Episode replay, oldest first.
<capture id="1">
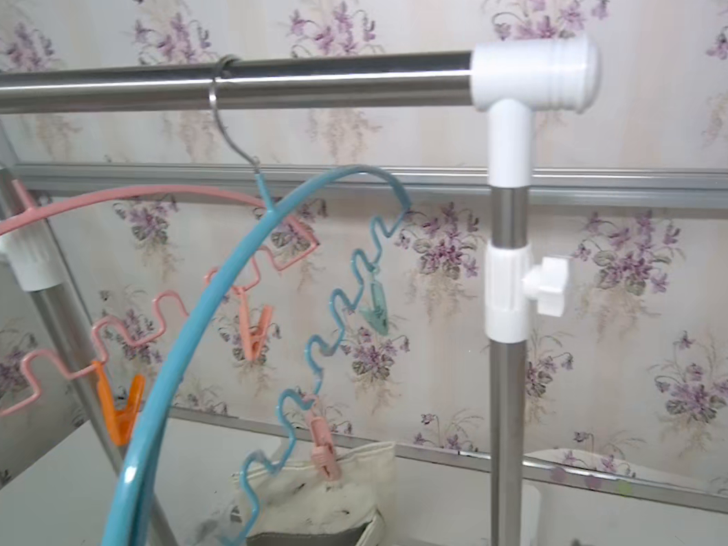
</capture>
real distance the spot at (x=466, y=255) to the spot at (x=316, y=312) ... 24.6cm
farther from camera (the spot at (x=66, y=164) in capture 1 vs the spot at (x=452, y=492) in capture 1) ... The spot at (x=66, y=164) in capture 1
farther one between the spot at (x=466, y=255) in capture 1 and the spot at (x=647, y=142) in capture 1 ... The spot at (x=466, y=255) in capture 1
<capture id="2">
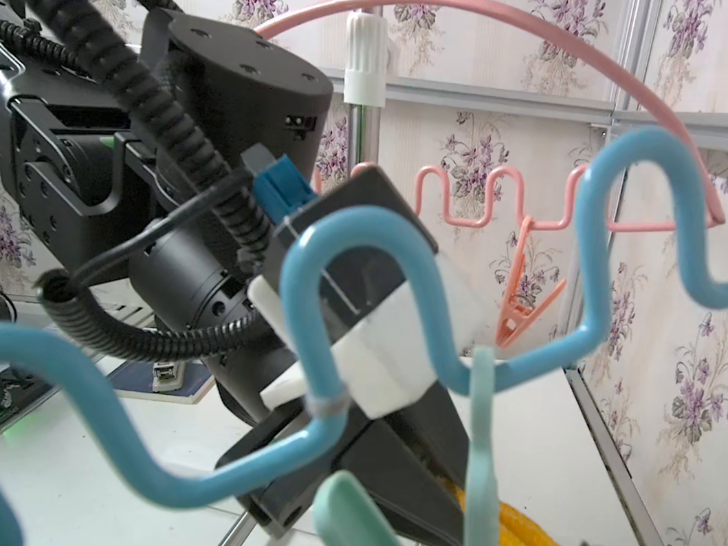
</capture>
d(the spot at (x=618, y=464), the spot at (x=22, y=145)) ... 61.7cm
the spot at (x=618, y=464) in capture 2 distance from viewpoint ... 52.5cm
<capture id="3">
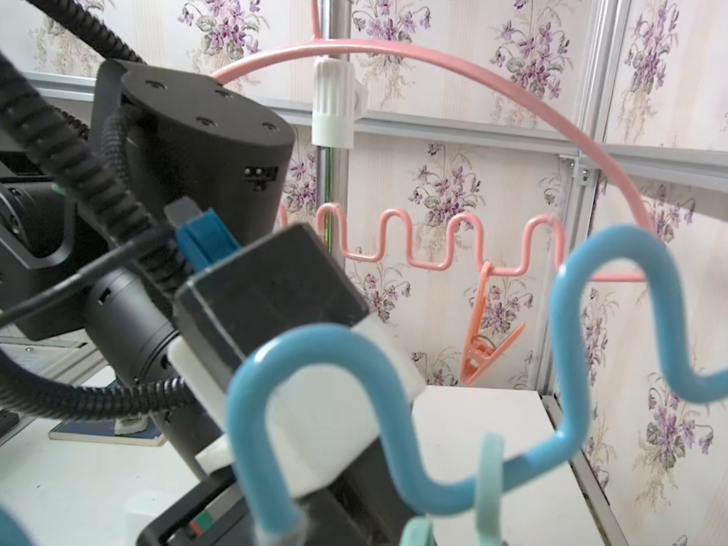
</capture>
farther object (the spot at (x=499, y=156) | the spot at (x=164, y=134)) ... The spot at (x=499, y=156)
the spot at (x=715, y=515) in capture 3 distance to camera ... 35.8cm
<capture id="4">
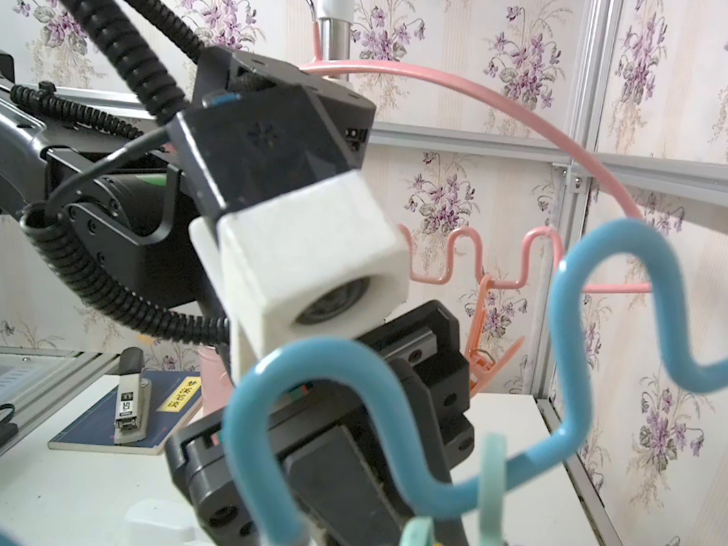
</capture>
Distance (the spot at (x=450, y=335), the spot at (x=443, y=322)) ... 0.6cm
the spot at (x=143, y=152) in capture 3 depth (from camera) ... 17.9cm
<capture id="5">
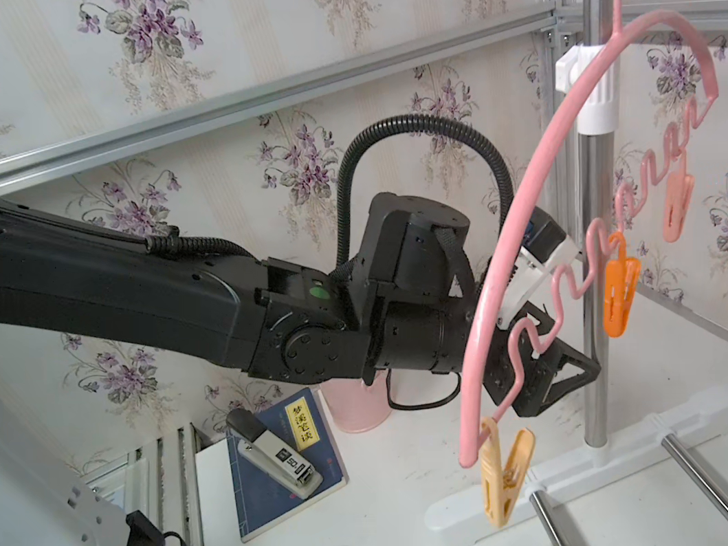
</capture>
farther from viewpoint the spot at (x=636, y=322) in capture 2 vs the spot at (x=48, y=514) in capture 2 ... The spot at (x=636, y=322) in capture 2
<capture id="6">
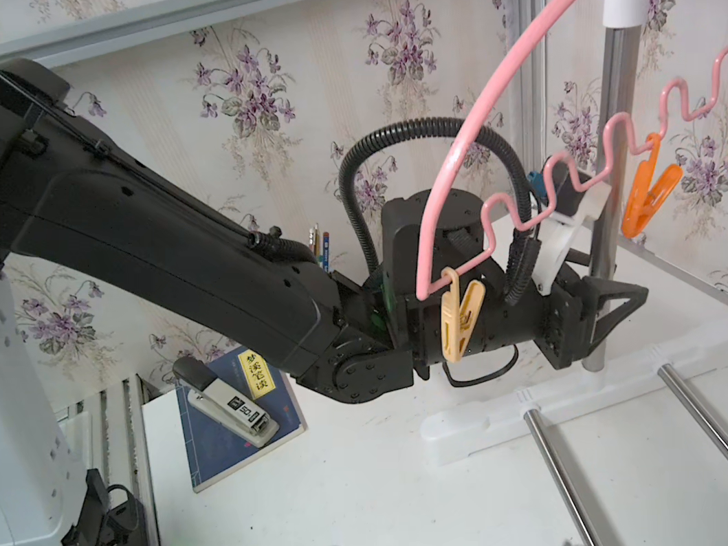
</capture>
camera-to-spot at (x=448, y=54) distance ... 73.5cm
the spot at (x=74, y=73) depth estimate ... 58.2cm
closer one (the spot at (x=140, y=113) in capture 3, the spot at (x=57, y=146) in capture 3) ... The spot at (x=57, y=146) in capture 3
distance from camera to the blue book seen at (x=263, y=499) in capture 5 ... 58.4cm
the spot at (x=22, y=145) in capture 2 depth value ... 25.3cm
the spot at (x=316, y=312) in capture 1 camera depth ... 72.3cm
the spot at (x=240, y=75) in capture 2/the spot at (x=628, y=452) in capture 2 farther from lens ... The spot at (x=628, y=452) in capture 2
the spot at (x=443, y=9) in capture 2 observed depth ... 69.3cm
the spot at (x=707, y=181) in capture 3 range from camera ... 36.0cm
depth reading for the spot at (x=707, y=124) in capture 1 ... 44.6cm
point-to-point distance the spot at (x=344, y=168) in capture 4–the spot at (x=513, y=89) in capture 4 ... 69.4cm
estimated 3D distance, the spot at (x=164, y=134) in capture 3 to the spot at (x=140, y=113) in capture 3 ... 0.9cm
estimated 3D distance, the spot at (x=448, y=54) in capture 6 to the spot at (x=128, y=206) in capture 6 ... 61.0cm
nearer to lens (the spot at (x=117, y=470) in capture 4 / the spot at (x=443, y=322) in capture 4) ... The spot at (x=443, y=322) in capture 4
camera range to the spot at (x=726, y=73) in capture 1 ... 42.6cm
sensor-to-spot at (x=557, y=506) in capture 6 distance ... 41.1cm
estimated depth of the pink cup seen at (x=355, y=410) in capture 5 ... 61.9cm
